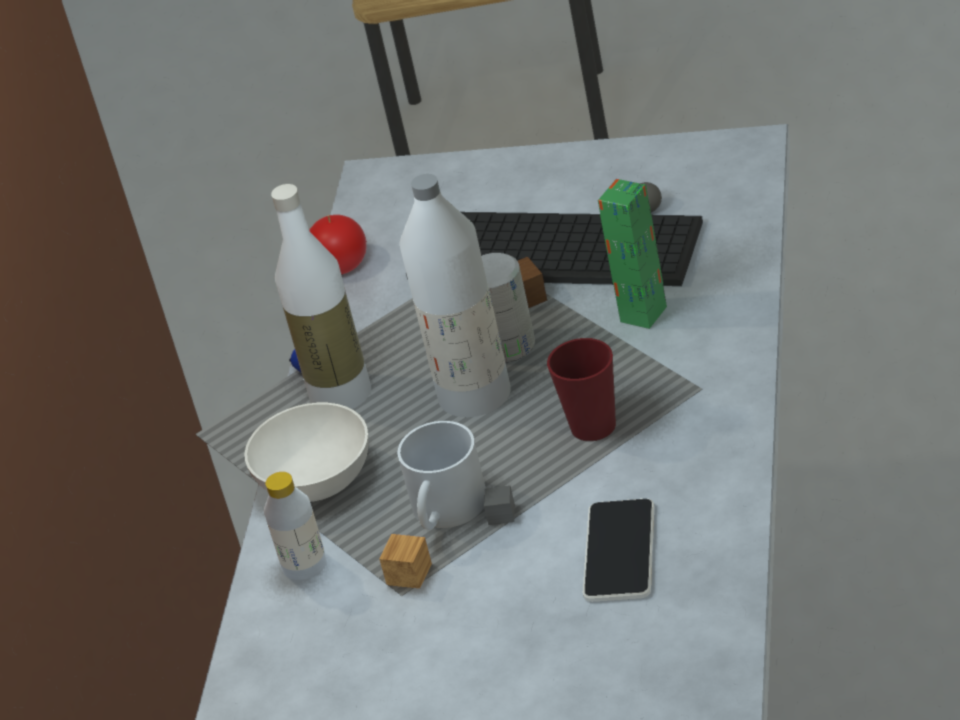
How far from the camera would you say the bottle at (293,528) is?
Around 2.80 meters.
What is the distance between the bottle at (293,528) and the bowl at (310,448), measured point to point?
About 0.22 meters apart.
Guess how far the mug at (442,474) is from the lens.
Somewhere near 2.82 meters.
depth from camera for the bowl at (310,448)
Depth: 3.00 meters.
